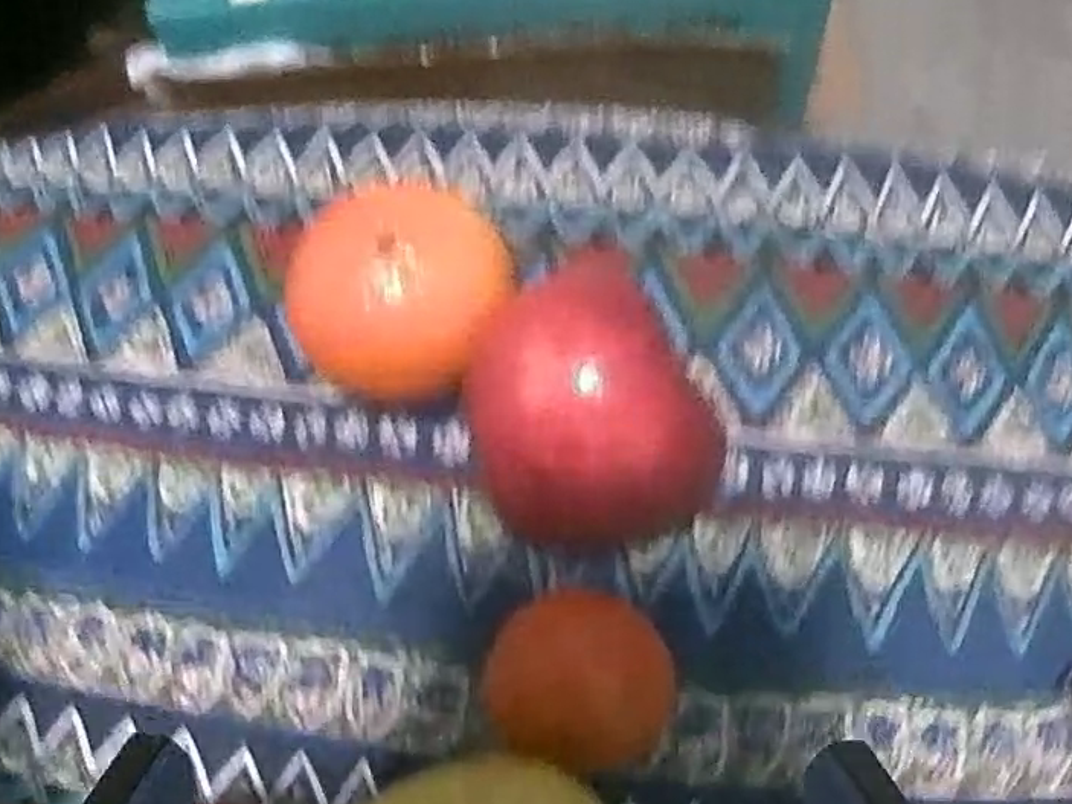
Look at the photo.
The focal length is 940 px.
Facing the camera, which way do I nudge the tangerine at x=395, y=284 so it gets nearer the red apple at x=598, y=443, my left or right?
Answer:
left
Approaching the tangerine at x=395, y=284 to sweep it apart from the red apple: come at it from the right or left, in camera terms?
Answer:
right
